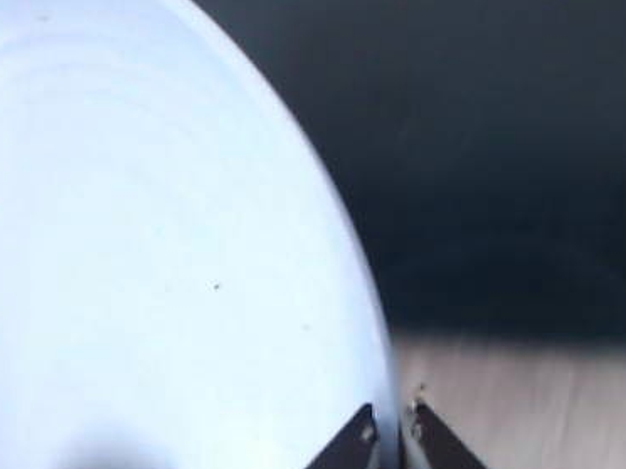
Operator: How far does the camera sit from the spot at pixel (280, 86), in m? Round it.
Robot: Roughly 0.34 metres
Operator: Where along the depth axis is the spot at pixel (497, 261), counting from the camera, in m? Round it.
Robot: Roughly 0.27 metres
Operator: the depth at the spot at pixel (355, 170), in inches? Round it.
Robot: Roughly 12 inches
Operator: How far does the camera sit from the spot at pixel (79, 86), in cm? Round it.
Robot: Roughly 17 centimetres
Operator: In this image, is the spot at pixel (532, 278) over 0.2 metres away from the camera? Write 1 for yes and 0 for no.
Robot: 1
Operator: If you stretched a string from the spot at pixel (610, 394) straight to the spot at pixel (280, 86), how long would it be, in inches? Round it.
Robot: Roughly 7 inches
